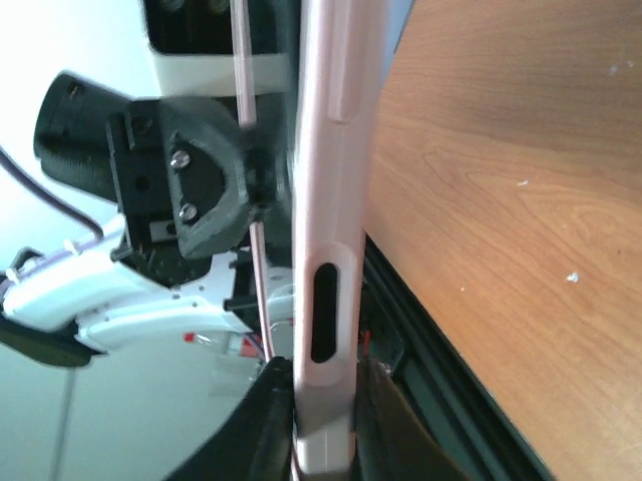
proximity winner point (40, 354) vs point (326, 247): Point (326, 247).
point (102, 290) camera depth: 35.0 cm.
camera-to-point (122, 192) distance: 17.4 cm.
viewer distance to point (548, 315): 23.8 cm.
